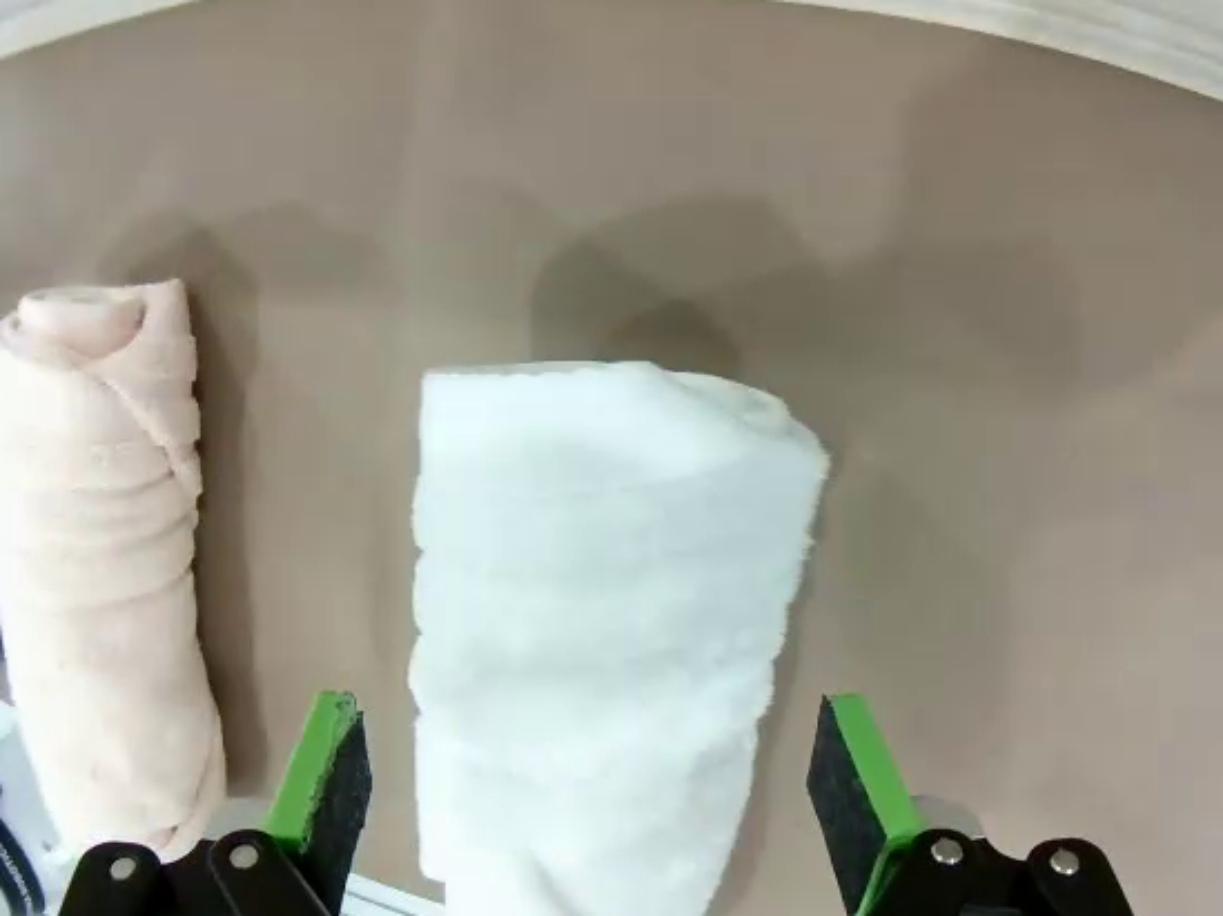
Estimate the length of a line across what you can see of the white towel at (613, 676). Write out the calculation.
True size ≈ 7.7 cm
Edges: (410, 674), (773, 679)
Size in the image = sqrt((773 - 410)^2 + (679 - 674)^2) = 363 px
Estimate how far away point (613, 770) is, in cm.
15.8
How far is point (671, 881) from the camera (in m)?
0.17
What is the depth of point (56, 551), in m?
0.20
